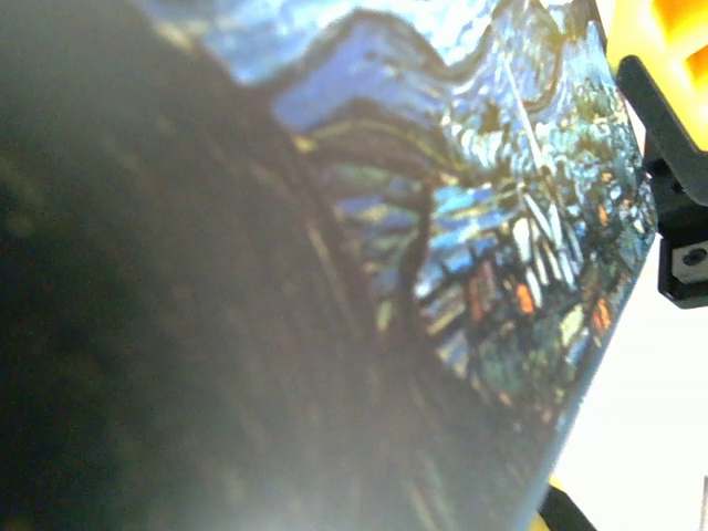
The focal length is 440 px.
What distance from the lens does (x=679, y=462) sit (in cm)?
38.1

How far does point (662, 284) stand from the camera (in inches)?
5.06

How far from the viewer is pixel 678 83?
86 millimetres

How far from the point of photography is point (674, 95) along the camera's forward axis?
0.289 ft

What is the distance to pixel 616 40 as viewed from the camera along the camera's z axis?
0.089m

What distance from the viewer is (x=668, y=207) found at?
128mm
